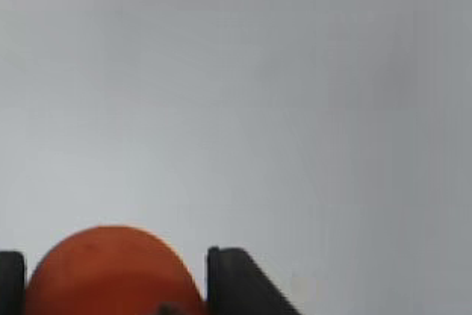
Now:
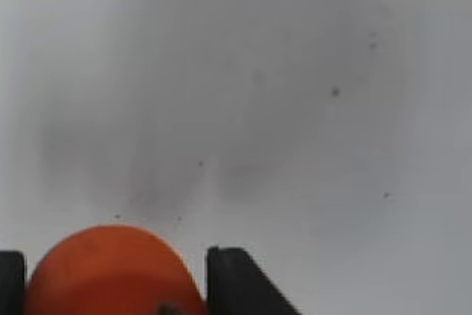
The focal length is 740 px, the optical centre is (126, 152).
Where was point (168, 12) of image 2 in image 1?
[159, 103]
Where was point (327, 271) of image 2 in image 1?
[226, 239]
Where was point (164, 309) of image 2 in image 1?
moved
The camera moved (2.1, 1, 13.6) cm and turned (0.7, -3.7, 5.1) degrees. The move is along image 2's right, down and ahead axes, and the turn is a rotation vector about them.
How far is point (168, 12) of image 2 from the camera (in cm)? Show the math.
In image 1: (159, 103)
Lens distortion: small
Corrected for the turn = (159, 103) rotated by (-0.7, 3.7, -5.1) degrees = (203, 107)
Parallax in y = 107 - 12 = 95 px
Pixels from centre = 107 - 152 = -45 px
Depth = (focal length * move down - pixels from centre * move ahead) / parallax = (740 * 1 - (-45) * 13.6) / 95 = (740 - (-612)) / 95 = 1352 / 95 = 14.2 cm
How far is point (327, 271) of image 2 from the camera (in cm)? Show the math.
In image 1: (226, 239)
Lens distortion: small
Corrected for the turn = (226, 239) rotated by (-0.7, 3.7, -5.1) degrees = (283, 238)
Parallax in x = 283 - 327 = -44 px
Pixels from centre = 283 - 126 = 157 px
Depth = (focal length * move right - pixels from centre * move ahead) / parallax = (740 * 2.1 - 157 * 13.6) / (-44) = (1554 - 2135.2) / (-44) = -581.2 / (-44) = 13.2 cm
